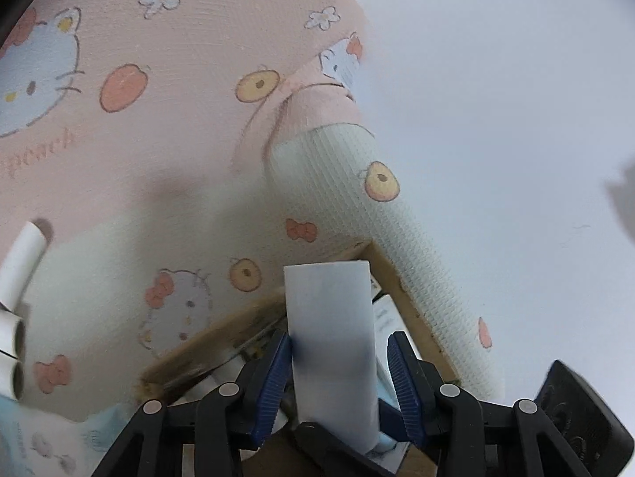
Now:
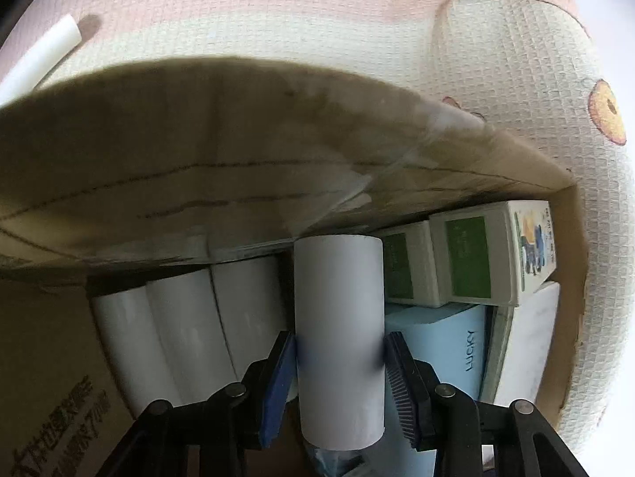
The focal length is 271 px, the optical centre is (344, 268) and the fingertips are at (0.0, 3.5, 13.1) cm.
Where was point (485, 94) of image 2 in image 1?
[308, 210]
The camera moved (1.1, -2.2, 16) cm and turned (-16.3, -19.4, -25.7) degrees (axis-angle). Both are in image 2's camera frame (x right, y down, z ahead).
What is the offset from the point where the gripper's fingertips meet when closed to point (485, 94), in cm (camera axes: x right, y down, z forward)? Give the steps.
Match in image 1: (308, 210)
Lens distortion: too large to triangulate
Depth: about 17.7 cm
Right of the camera: about 12.4 cm
Down from the camera: about -15.3 cm
From the fingertips = (right, down, depth) - fingertips = (12.4, -15.3, 17.7) - (0.0, 3.5, 13.1) = (12.4, -18.8, 4.6) cm
Between the fingers? no
